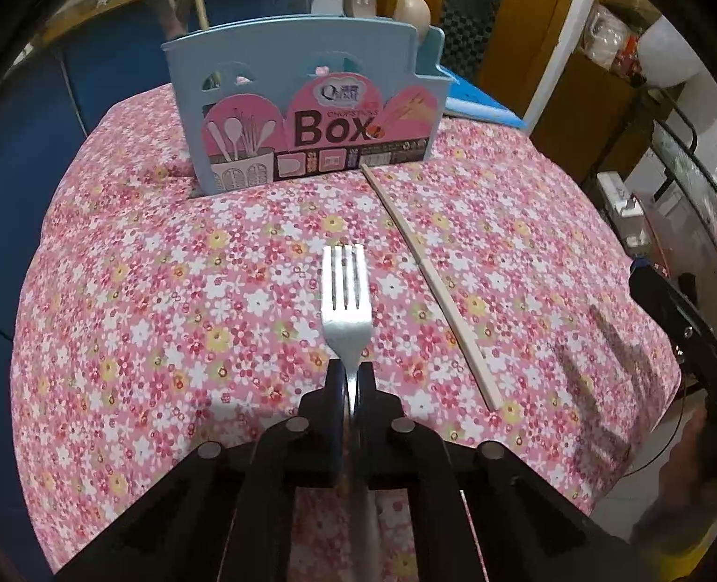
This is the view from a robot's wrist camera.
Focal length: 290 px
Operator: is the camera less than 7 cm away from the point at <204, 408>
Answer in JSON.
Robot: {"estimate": false}
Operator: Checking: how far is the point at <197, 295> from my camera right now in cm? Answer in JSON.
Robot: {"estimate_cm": 13.3}
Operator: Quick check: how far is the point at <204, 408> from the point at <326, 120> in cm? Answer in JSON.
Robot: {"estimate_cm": 17.1}
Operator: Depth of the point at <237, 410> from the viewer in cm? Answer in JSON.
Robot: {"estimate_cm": 10.9}
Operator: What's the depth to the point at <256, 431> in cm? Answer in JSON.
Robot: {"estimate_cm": 10.6}
